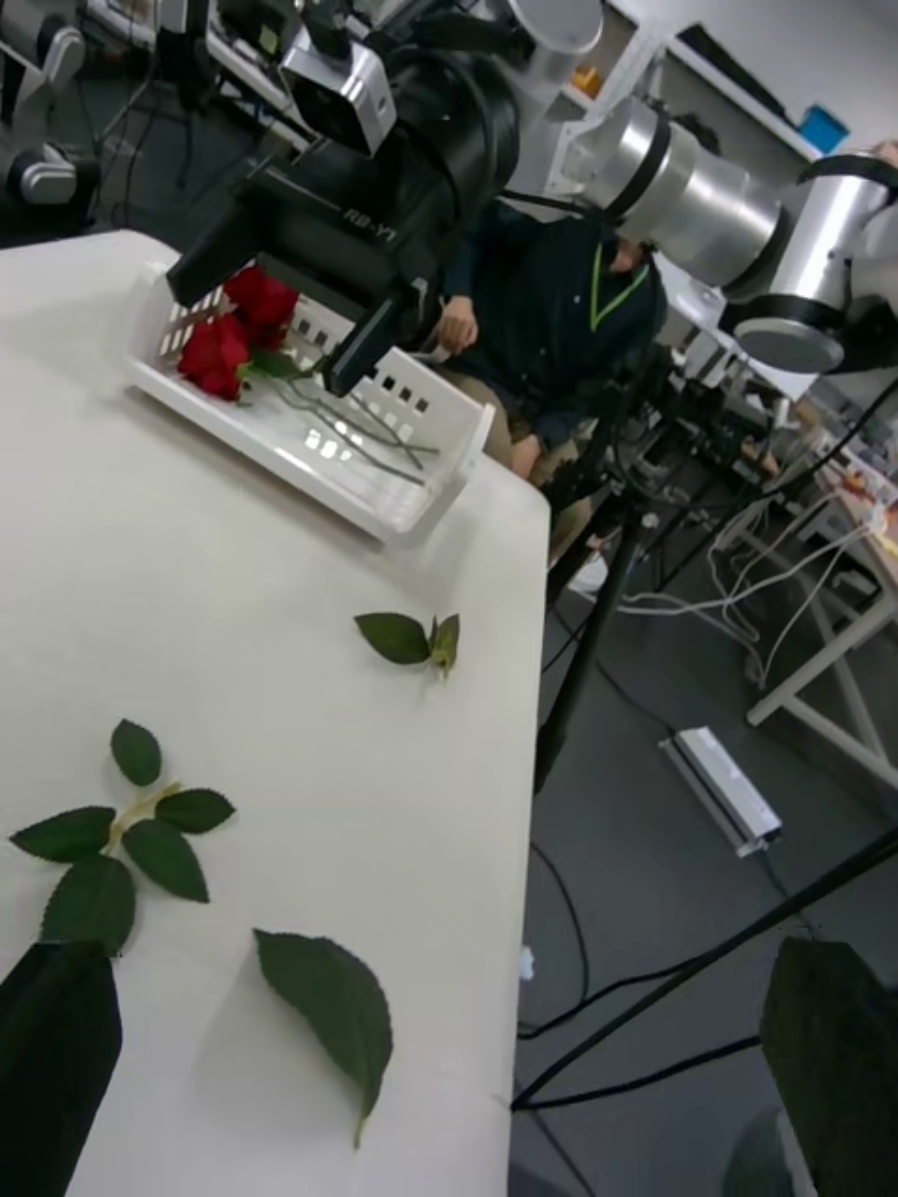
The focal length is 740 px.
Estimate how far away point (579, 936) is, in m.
1.585
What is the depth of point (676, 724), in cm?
245.2
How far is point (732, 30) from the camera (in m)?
4.867
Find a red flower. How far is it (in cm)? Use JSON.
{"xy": [214, 356], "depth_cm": 76.1}
